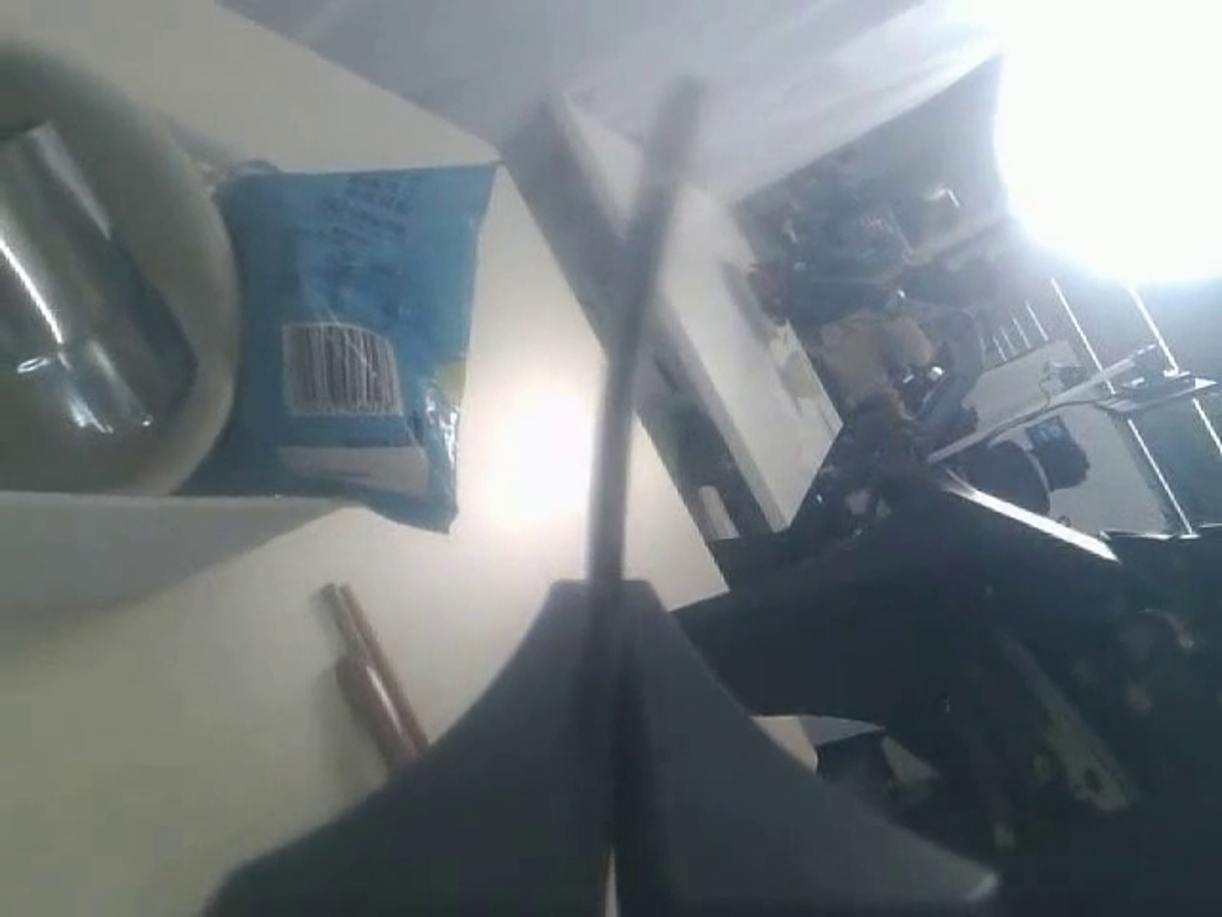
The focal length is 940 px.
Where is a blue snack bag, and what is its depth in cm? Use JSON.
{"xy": [354, 258], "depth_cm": 28.1}
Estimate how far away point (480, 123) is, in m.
1.375
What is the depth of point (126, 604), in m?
0.318
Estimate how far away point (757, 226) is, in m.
2.762
